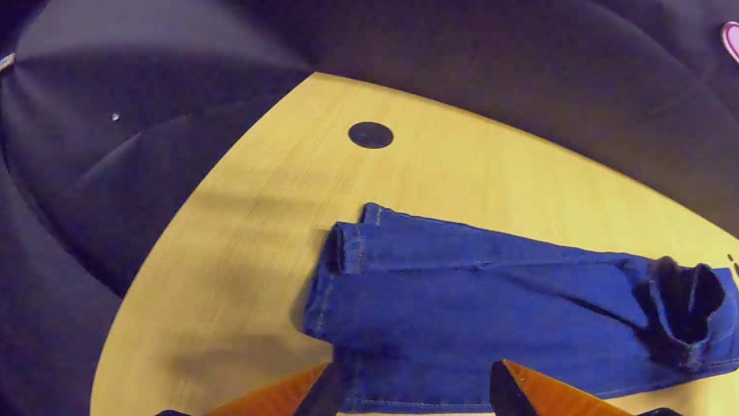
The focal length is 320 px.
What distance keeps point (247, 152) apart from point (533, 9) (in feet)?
1.143

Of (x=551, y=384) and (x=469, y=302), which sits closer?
(x=551, y=384)

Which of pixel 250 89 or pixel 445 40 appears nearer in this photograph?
pixel 445 40

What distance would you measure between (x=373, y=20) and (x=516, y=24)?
0.165 meters

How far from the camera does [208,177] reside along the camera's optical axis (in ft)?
0.969

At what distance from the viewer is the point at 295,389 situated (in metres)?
0.108

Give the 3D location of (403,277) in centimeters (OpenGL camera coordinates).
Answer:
(2.6, -6.2, -23.9)

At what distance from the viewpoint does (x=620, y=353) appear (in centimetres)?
20.2

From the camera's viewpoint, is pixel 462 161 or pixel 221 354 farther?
pixel 462 161

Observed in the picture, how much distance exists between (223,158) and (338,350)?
0.823ft

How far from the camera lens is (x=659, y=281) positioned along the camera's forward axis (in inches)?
9.42

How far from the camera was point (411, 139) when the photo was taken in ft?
1.206

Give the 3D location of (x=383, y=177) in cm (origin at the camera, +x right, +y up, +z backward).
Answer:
(1.4, 3.6, -32.1)

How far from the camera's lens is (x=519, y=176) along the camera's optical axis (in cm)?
35.3

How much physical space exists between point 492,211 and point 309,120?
9.80 inches

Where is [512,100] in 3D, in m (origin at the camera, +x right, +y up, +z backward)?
(0.185, 0.167, -0.366)

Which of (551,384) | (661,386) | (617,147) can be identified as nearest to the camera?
(551,384)

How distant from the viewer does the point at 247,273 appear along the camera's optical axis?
234 mm

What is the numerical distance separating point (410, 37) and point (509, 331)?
1.221ft

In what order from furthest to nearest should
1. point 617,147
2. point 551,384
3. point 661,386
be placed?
point 617,147, point 661,386, point 551,384

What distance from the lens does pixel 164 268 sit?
224 mm

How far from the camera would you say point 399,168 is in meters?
0.333

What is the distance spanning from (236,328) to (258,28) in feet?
1.325
